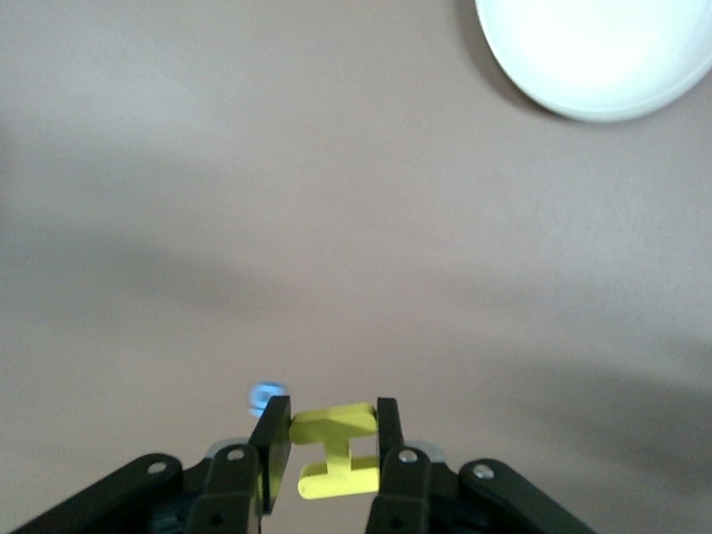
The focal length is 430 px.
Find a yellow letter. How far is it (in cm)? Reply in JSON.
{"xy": [335, 445], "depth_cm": 14.2}
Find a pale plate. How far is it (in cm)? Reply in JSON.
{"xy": [602, 55], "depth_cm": 31.8}
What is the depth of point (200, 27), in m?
0.334
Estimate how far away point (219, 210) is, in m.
0.359
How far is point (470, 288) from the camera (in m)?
0.369
